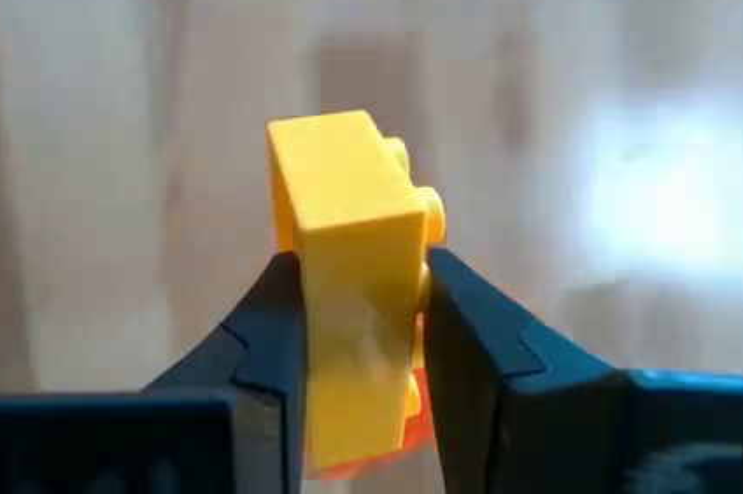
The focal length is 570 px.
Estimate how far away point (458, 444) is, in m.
0.078
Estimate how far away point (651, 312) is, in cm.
24.4
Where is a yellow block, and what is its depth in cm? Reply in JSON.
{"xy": [344, 242], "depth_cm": 8.9}
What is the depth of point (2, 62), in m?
0.141
